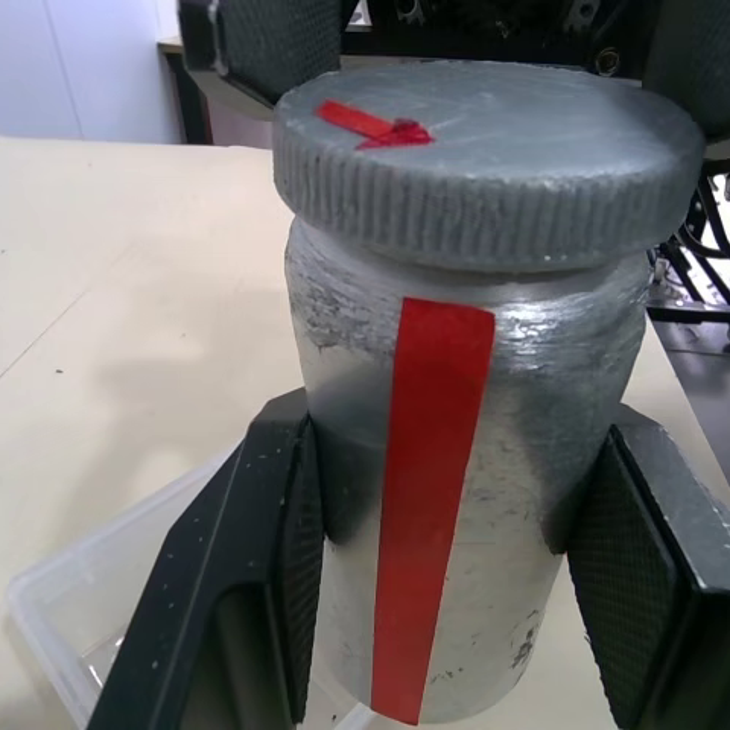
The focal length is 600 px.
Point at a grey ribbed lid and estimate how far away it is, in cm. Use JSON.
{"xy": [596, 190], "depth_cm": 5.4}
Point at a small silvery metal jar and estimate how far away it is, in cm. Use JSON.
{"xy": [525, 219], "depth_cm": 5.4}
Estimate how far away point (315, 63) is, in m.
0.08
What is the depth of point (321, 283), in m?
0.06
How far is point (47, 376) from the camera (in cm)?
37.5
